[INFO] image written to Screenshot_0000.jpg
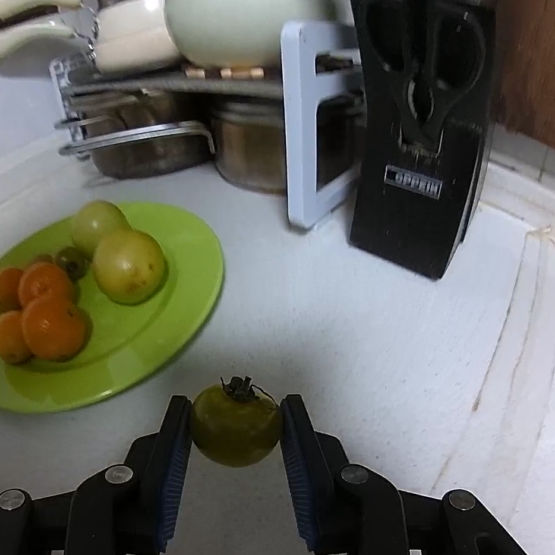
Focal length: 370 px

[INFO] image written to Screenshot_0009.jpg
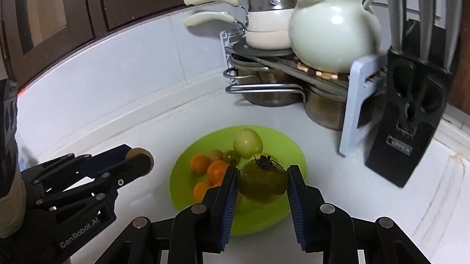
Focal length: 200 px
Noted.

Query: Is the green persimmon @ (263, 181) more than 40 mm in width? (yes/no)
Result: No
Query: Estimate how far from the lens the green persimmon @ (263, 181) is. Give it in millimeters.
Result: 103 mm
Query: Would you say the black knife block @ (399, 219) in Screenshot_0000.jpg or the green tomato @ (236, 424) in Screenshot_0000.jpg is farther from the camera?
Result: The black knife block
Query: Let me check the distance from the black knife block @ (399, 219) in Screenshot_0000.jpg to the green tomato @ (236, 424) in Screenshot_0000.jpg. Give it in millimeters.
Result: 205 mm
